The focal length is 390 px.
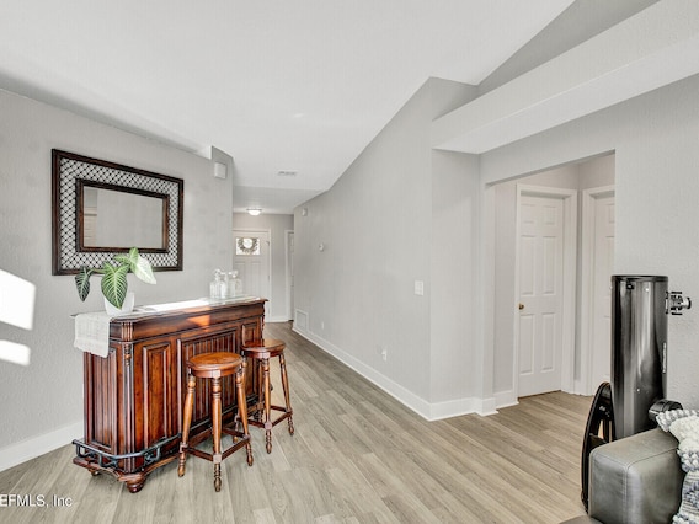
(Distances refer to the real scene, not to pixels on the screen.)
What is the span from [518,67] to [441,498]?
3026 mm

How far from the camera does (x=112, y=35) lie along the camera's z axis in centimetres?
229

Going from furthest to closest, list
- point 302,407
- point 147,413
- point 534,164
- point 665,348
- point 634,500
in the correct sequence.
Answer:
point 302,407, point 534,164, point 147,413, point 665,348, point 634,500

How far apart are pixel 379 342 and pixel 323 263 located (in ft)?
6.59

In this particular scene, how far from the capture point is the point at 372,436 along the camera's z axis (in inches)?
116

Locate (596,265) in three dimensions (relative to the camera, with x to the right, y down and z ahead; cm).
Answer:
(240, 3, 388)

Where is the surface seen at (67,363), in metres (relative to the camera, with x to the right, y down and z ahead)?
(-2.01, 0.72, 2.67)

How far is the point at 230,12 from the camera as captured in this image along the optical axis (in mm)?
2308

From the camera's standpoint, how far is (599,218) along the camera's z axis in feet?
12.7

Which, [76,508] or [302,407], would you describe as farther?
[302,407]

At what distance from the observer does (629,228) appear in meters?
2.32

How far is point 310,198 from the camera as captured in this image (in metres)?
6.25

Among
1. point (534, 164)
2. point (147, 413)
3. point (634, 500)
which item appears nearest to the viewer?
point (634, 500)

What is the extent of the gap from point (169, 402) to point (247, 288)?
219 inches

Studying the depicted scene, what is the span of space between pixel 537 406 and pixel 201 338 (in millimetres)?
3031

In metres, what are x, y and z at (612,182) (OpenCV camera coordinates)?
(2.44, -0.74, 3.71)

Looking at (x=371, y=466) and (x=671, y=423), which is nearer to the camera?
(x=671, y=423)

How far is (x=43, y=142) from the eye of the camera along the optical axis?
98.8 inches

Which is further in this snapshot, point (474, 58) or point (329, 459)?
point (474, 58)

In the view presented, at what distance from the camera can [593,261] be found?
390cm

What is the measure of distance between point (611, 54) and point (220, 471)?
3.09 m

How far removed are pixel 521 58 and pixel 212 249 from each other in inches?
125

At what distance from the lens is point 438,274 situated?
3338 millimetres
